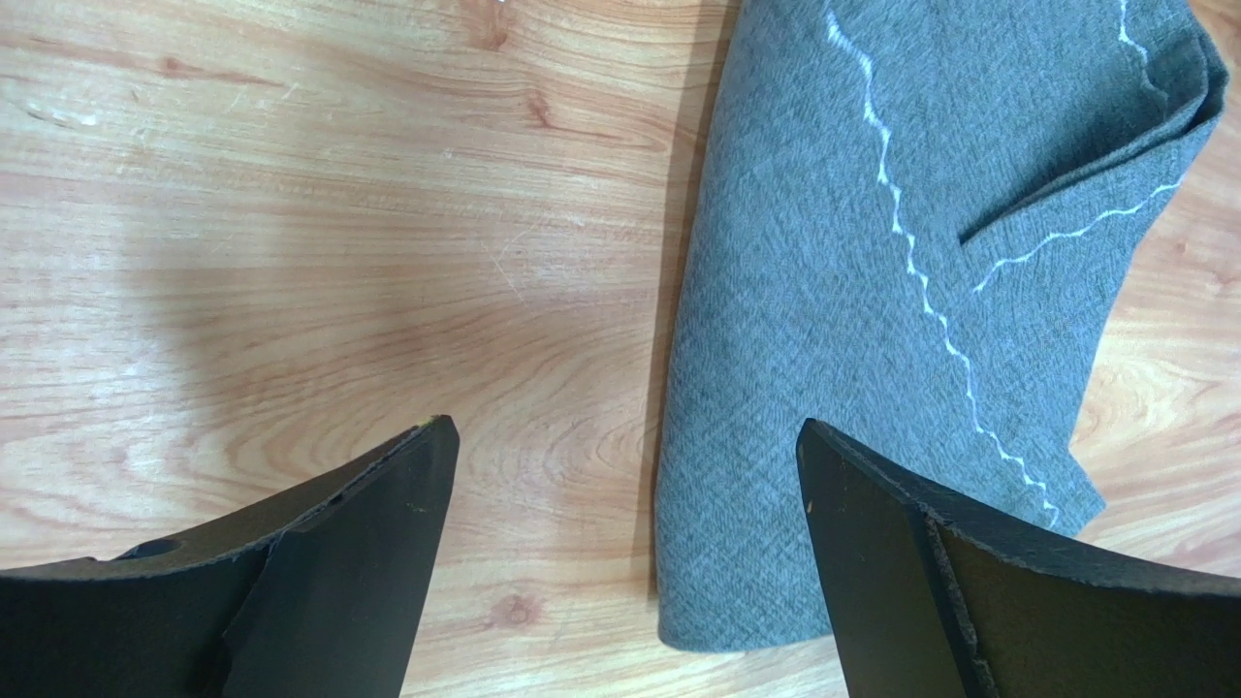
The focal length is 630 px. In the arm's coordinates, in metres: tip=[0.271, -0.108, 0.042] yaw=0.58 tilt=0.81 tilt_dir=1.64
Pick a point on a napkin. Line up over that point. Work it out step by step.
Napkin: at (875, 291)
Going straight down, the gripper lands at: (570, 399)
Offset right in the picture: about 0.113 m
Offset up in the picture: about 0.028 m
Picture right, in the arm's axes = (cos(yaw), sin(yaw)) = (cos(0.58), sin(0.58)) = (0.836, 0.548)
Picture up, in the arm's axes = (-sin(yaw), cos(yaw)) = (-0.548, 0.836)
Move = offset right * picture right + offset up * picture up = 0.113 * (0.836, 0.548) + 0.028 * (-0.548, 0.836) = (0.079, 0.085) m
Goal = tip + move = (0.271, -0.108) + (0.079, 0.085) = (0.350, -0.023) m
Length of the move = sqrt(0.079^2 + 0.085^2) = 0.116 m
Lined up to begin with (within 0.02 m)? 0.116 >= 0.02, so no
